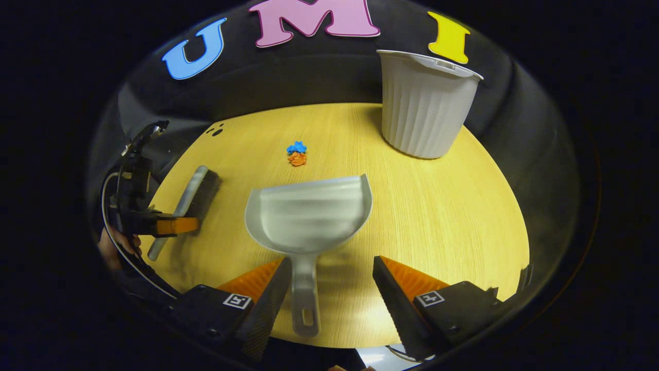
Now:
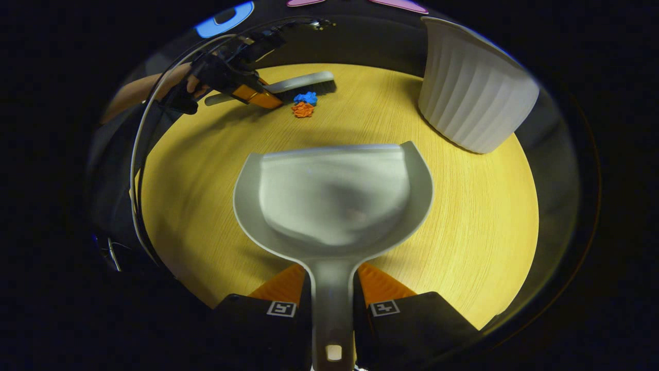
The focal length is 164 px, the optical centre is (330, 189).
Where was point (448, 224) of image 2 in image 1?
[430, 214]
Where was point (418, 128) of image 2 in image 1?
[387, 153]
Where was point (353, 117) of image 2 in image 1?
[338, 156]
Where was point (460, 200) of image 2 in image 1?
[432, 196]
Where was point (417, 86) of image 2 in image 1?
[378, 114]
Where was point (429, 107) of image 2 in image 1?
[391, 134]
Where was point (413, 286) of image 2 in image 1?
[426, 264]
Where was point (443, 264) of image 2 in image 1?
[438, 240]
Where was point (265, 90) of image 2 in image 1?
moved
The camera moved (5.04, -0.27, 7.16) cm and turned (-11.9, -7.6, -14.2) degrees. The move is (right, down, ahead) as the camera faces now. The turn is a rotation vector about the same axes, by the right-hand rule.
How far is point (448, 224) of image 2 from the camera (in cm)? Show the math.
Match in image 1: (430, 214)
Lens distortion: too large to triangulate
Depth ≈ 15.7 cm
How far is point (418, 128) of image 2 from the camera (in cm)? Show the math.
Match in image 1: (387, 153)
Lens distortion: too large to triangulate
Depth ≈ 22.6 cm
